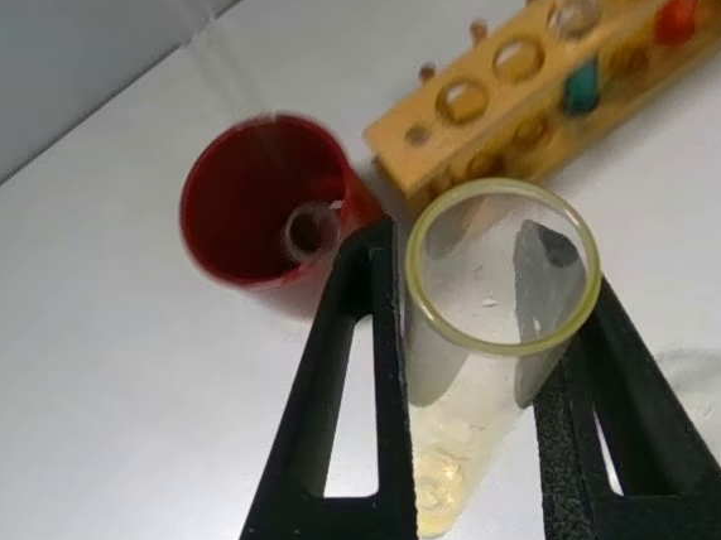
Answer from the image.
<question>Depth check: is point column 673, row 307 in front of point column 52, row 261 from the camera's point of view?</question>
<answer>yes</answer>
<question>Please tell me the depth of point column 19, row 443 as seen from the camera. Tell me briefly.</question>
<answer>468 millimetres or so.</answer>
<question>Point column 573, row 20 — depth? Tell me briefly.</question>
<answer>330 millimetres from the camera.</answer>
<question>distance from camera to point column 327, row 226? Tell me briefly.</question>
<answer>I'd say 403 millimetres.</answer>
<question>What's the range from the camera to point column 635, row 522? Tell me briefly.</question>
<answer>Depth: 76 millimetres.</answer>
